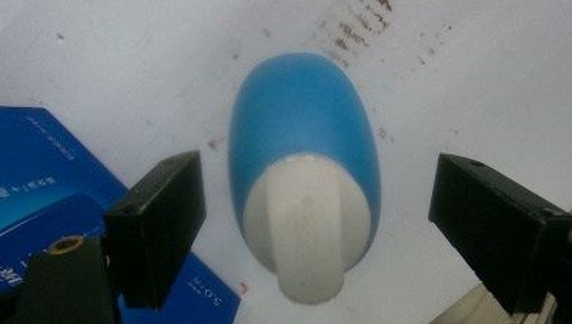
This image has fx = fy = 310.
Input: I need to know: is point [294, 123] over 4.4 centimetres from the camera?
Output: yes
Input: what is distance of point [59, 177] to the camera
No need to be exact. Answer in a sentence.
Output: Its depth is about 22 centimetres.
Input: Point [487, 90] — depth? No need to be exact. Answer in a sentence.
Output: I'd estimate 25 centimetres.
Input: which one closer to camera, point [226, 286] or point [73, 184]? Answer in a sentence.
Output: That would be point [73, 184].
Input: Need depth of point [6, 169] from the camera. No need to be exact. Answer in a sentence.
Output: I'd say 19 centimetres.
